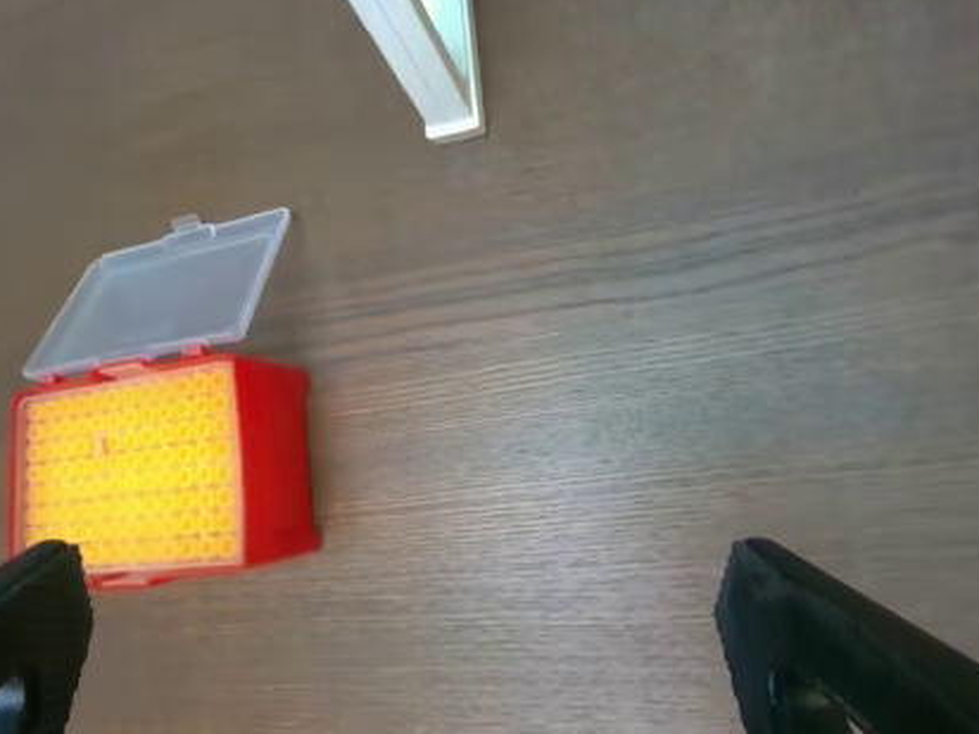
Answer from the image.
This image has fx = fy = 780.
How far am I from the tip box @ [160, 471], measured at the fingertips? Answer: 0.240 meters
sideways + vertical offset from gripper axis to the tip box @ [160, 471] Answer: 0.102 meters left and 0.133 meters down
